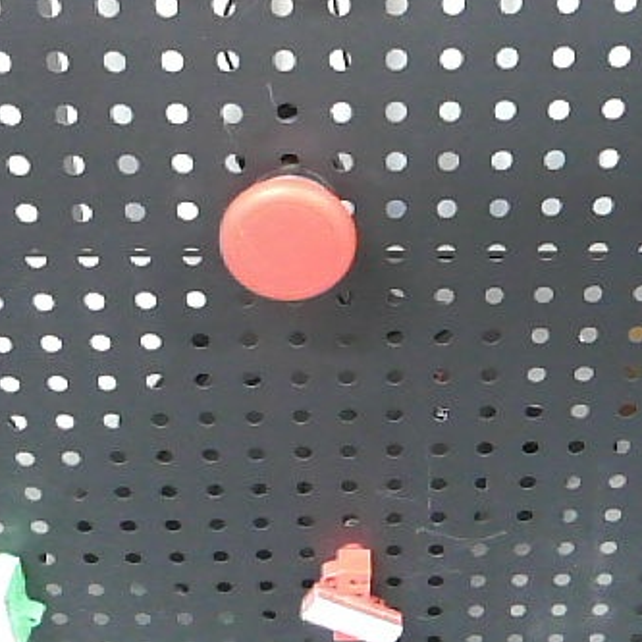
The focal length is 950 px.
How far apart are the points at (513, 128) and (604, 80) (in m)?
0.029
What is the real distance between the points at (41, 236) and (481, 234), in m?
0.135
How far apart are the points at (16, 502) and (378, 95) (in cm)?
19.9
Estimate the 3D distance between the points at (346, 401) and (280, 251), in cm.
7.5
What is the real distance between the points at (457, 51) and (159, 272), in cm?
11.5
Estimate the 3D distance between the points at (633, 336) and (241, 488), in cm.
14.6
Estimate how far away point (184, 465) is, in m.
0.331
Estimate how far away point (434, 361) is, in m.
0.313
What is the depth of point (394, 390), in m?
0.318
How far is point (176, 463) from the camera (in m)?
0.331
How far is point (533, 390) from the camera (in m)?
0.319
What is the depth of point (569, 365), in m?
0.315
